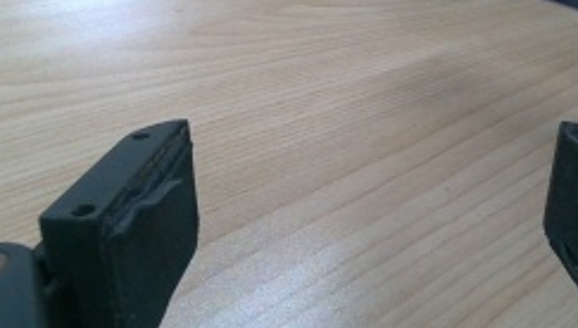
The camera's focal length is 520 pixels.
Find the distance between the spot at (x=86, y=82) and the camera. The spot at (x=86, y=82) is at a depth of 220 millimeters.
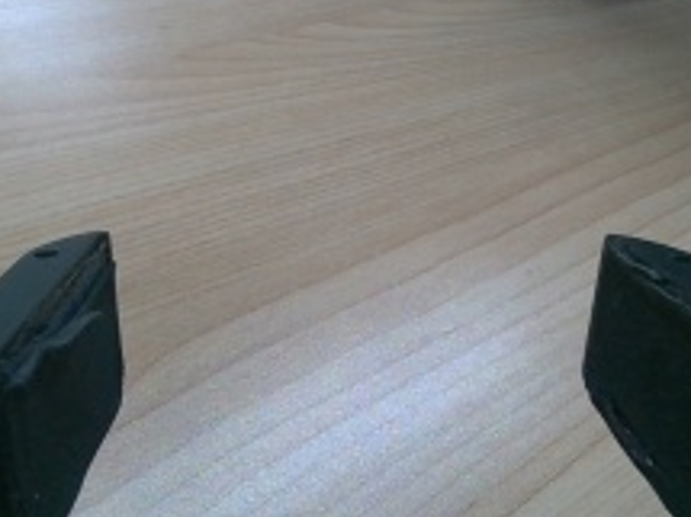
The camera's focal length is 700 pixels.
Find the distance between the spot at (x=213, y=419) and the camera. The spot at (x=213, y=419) is at a depth of 158 millimeters.
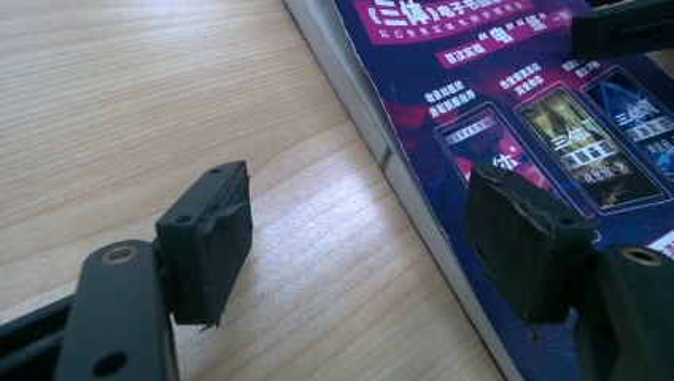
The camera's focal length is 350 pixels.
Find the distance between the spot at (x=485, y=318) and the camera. The spot at (x=485, y=318) is at a depth of 110 millimeters.
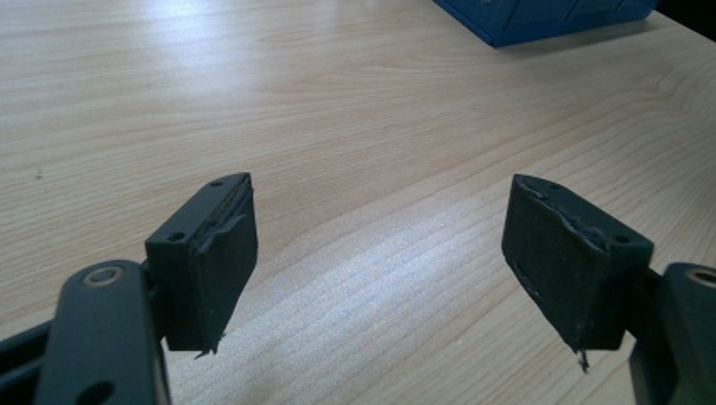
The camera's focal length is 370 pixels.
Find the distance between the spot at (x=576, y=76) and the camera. The spot at (x=576, y=76) is at a depth of 308 millimeters.
